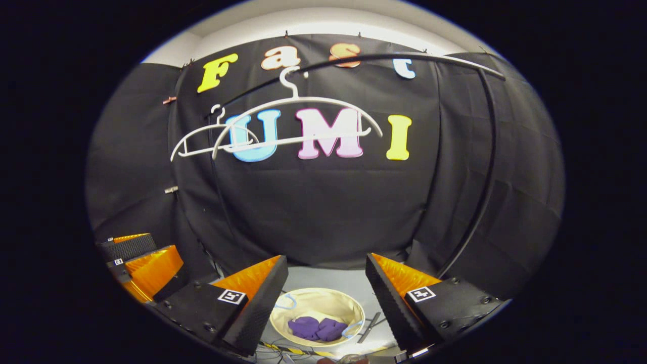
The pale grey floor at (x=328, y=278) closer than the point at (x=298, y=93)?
no
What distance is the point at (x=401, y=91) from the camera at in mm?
Maybe 728 mm.
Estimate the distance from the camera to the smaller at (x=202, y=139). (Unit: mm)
About 714 mm from the camera.
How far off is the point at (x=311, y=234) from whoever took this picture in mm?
Approximately 972 mm.
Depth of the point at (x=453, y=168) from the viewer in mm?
It's 771 mm away.
